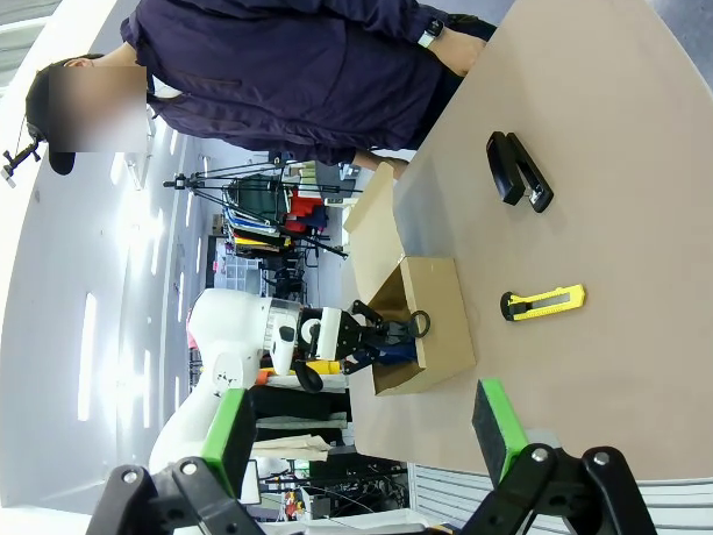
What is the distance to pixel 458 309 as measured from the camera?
628 mm

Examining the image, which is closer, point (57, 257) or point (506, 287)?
point (506, 287)

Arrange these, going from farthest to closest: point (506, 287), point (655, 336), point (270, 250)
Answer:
point (270, 250) → point (506, 287) → point (655, 336)

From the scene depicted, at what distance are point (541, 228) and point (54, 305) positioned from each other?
10.646ft

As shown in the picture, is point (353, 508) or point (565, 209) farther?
point (353, 508)

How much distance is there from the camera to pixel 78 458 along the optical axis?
8.649 feet

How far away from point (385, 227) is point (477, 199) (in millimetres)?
184

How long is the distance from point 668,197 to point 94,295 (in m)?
4.187

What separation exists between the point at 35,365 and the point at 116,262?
2.128 m

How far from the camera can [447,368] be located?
0.586m

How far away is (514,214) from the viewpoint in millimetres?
515

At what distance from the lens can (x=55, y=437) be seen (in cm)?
229.8

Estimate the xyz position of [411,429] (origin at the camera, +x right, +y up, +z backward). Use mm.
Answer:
(112, -333, -817)

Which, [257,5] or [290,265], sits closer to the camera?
[257,5]

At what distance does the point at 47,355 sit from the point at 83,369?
68.0 cm

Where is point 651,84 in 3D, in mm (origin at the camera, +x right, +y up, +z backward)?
(270, 168, -292)

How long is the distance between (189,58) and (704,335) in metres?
0.818

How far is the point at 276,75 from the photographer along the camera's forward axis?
2.302 ft

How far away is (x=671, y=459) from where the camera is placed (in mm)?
262

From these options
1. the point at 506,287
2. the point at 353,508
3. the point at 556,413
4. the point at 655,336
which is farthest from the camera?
the point at 353,508

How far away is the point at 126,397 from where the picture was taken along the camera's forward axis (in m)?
4.170

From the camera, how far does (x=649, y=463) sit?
0.285 meters

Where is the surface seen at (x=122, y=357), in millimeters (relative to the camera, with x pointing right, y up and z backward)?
(-2638, -1013, -4181)
